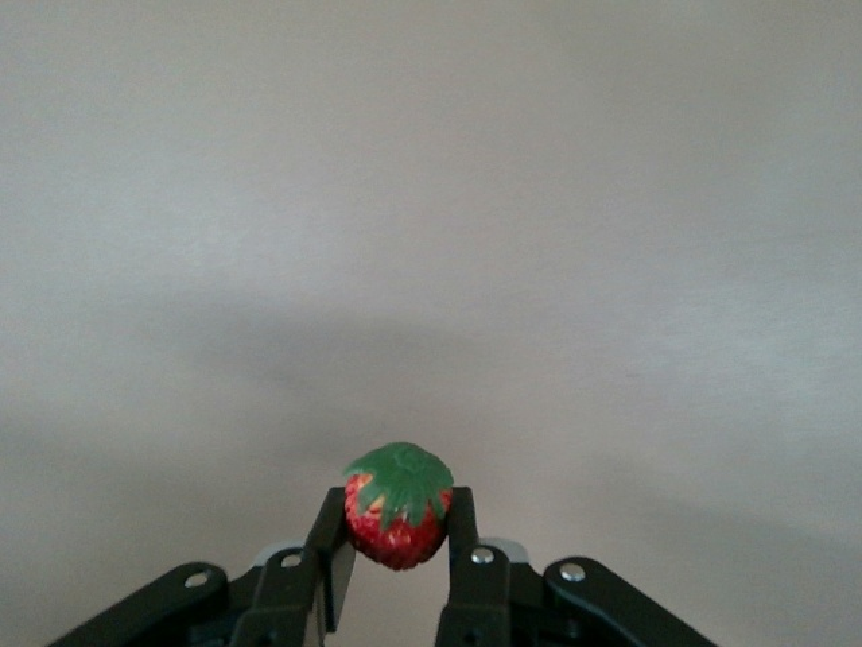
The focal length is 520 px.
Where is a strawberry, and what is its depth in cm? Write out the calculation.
Position in the image: (399, 484)
Edges: (398, 442), (398, 569)
Size in the image = 569 - 442 = 127 px
Physical size ≈ 3.3 cm
Distance from the camera = focal length · physical size / size in the image = 520 · 3.3 / 127 = 13.5 cm
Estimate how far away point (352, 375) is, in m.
0.304
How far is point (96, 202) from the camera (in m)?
0.335
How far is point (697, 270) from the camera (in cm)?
27.3
